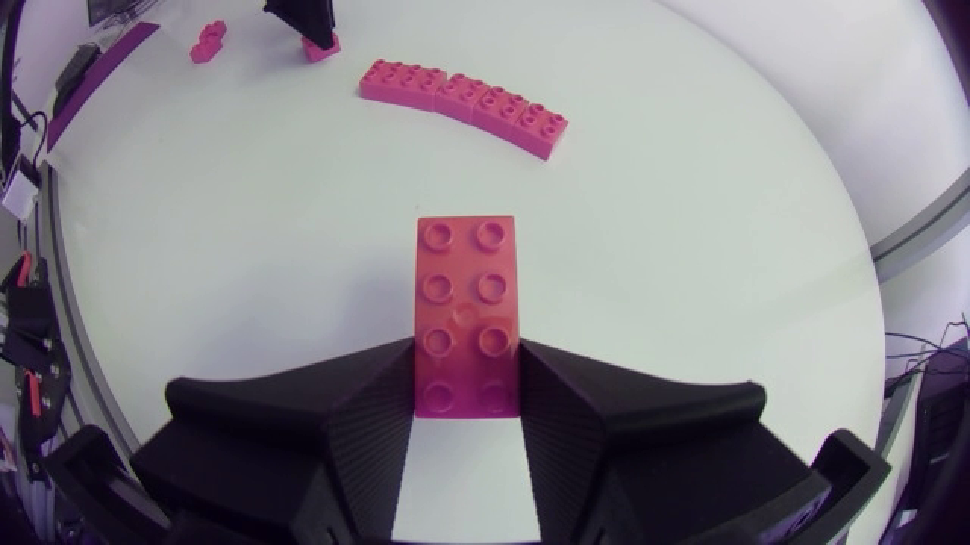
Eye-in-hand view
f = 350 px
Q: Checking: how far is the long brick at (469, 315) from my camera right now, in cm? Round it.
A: 11
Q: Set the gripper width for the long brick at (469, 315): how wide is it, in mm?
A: 32
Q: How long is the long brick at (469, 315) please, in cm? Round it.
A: 7
